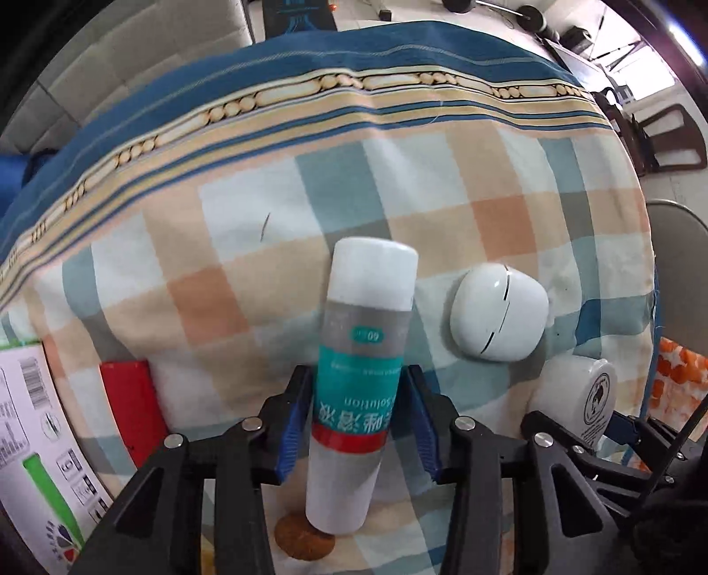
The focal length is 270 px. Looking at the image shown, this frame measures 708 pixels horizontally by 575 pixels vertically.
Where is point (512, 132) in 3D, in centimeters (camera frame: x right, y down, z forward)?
(9.1, -9.8, 11.5)

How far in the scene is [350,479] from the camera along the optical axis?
0.321 ft

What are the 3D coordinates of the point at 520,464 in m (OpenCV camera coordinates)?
(0.051, 0.050, 0.061)

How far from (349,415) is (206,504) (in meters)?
0.115

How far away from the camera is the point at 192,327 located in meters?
0.106

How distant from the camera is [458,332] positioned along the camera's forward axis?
0.115 metres

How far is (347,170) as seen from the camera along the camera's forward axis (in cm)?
10.9

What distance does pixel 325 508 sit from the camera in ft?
0.326

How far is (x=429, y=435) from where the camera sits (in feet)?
0.254

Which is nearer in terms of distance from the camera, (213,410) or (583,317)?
(213,410)

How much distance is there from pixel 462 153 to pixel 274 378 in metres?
0.141

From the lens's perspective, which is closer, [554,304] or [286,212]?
[286,212]

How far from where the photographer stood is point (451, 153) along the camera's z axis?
0.113m

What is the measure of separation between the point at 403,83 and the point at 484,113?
49 mm

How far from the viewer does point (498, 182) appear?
11.8cm

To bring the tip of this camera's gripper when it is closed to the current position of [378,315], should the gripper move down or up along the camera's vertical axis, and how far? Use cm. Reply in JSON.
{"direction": "up", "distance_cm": 3.0}

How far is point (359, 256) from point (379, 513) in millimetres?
147

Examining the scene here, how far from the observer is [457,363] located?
4.97 inches

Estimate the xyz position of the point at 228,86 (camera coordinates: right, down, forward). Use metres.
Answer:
(-0.066, -0.112, 0.095)

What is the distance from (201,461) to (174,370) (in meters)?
0.062

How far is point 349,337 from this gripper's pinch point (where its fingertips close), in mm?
42

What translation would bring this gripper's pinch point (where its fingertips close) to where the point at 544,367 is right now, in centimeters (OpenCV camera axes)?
(11.5, 0.5, 0.1)

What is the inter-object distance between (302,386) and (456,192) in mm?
111

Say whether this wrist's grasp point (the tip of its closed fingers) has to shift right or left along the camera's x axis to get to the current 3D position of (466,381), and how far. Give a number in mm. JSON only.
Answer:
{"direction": "right", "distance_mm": 58}
